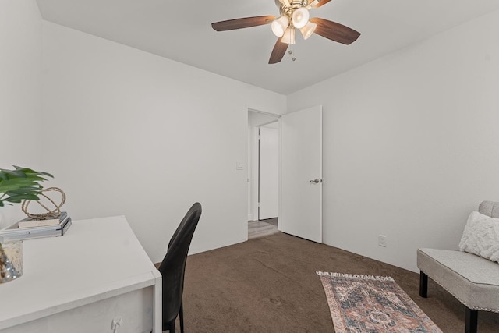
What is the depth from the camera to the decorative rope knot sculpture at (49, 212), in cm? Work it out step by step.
Opposite edges: (22, 202), (65, 202)
Physical size across the line of sight ≈ 25.2 cm
Apparent size = 65 - 22 = 43 px
Focal length ≈ 220 px
Depth = focal length · physical size / apparent size = 220 · 25.2 / 43 = 128.9 cm
